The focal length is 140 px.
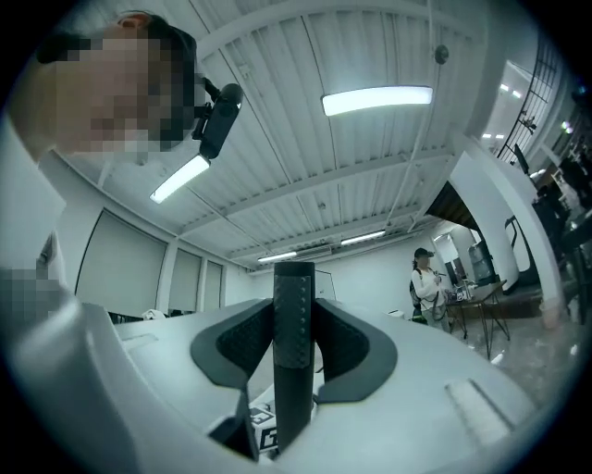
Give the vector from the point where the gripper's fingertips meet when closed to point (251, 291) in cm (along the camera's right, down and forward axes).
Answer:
(-169.2, 217.7, 479.1)

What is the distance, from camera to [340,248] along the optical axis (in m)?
4.56

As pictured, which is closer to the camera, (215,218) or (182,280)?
(215,218)

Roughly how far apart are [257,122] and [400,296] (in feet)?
17.23

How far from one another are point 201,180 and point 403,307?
575.3cm

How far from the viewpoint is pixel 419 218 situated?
3.18 meters

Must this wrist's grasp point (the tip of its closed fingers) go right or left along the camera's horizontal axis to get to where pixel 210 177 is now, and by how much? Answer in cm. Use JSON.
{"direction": "left", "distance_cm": 126.6}

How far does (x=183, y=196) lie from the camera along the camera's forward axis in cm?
200.9

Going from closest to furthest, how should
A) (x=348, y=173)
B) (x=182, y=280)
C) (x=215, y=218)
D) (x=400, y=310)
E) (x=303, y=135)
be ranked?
(x=303, y=135) → (x=348, y=173) → (x=215, y=218) → (x=182, y=280) → (x=400, y=310)

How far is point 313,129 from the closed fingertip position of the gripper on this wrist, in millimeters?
1847

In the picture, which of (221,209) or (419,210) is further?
(419,210)

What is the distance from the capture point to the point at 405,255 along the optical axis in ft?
12.72

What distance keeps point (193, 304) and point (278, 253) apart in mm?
2750

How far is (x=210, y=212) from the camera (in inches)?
97.57

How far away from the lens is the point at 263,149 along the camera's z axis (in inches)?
63.08

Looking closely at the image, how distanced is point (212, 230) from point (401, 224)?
17.273 feet

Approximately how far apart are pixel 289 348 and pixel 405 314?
505.2 cm

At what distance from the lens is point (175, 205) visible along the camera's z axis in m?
2.14

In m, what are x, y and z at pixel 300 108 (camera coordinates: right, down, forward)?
(0.040, -1.316, 1.216)

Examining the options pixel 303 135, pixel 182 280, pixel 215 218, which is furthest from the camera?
pixel 182 280

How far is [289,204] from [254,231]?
1234 mm

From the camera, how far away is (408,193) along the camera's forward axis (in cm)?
261.5

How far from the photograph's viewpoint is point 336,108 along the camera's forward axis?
97.6 cm

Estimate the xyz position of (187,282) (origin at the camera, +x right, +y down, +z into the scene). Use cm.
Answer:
(-272.7, 127.8, 287.3)

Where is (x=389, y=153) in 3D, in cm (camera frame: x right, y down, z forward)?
(143.8, -120.9, 175.6)

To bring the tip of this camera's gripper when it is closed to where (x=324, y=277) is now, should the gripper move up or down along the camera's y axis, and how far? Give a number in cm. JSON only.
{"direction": "down", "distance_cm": 73.8}

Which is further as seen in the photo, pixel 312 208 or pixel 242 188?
pixel 312 208
